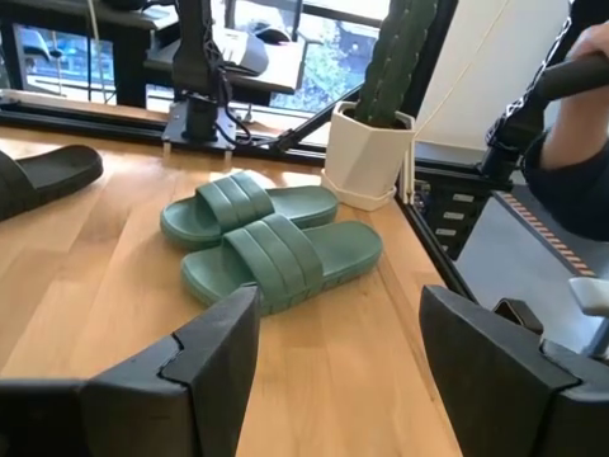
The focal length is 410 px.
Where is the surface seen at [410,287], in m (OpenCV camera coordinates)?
(0.136, 0.076, 0.529)

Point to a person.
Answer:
(577, 133)

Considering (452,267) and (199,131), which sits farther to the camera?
(199,131)

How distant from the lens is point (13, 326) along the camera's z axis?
1.152ft

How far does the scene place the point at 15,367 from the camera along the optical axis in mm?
320

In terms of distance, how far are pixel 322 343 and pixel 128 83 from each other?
32.92 inches

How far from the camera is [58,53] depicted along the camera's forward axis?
7.255 feet

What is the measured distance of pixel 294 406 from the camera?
34.5 cm

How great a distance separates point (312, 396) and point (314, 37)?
3.09 metres

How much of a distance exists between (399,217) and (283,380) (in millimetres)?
400

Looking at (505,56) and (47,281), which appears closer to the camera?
(47,281)

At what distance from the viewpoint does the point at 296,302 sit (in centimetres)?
44.3

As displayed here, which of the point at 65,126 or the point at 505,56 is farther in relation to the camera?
the point at 505,56

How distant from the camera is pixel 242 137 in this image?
2.496 ft

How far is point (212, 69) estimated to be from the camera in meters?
0.66

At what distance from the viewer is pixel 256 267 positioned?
41.3cm

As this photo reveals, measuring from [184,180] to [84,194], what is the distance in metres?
0.14

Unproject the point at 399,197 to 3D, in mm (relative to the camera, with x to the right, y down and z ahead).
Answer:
(170, -56, 746)
